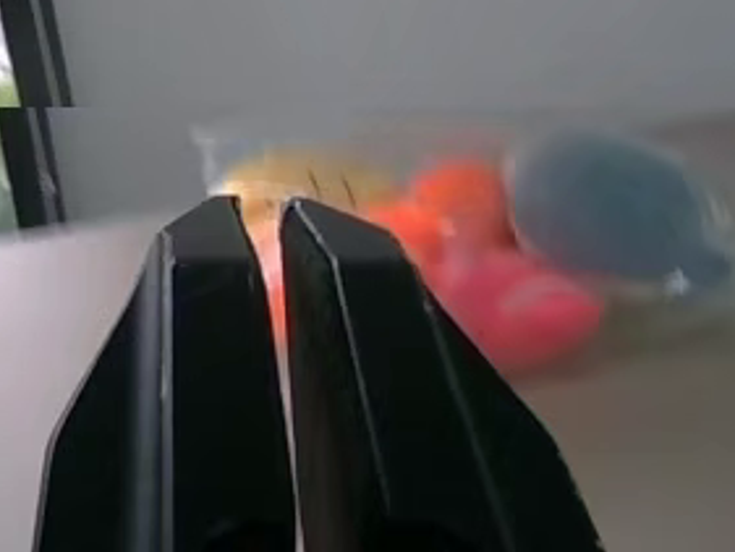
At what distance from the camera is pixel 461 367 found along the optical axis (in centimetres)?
7.5

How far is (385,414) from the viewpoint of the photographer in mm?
70

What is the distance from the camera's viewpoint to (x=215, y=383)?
7.0 centimetres

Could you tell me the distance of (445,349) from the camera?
7.6 centimetres

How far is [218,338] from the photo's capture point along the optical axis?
7.4cm

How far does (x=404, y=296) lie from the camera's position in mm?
79

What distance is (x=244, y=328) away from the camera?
0.075 meters

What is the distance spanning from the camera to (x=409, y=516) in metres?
0.066

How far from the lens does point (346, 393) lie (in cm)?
7.3
